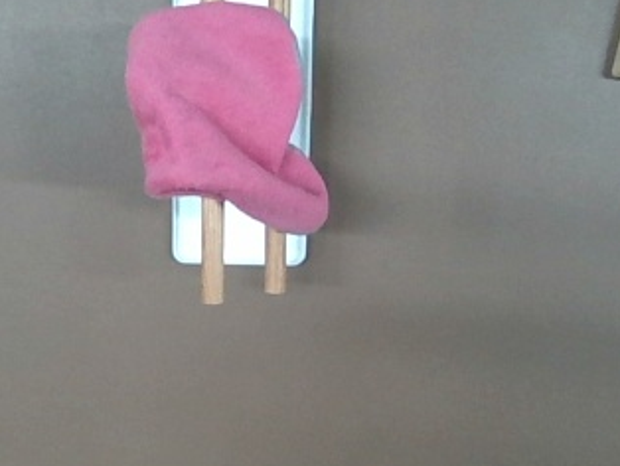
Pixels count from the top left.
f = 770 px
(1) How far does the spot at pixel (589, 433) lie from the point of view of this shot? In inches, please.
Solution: 26.0 inches
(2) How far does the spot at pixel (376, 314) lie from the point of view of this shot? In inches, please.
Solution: 24.8 inches
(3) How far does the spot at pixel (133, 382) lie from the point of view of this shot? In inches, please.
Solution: 24.7 inches
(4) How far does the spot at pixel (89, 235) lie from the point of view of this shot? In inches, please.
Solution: 23.7 inches
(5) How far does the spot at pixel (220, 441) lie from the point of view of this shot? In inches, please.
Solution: 25.2 inches
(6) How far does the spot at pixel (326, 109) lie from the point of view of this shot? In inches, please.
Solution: 23.6 inches
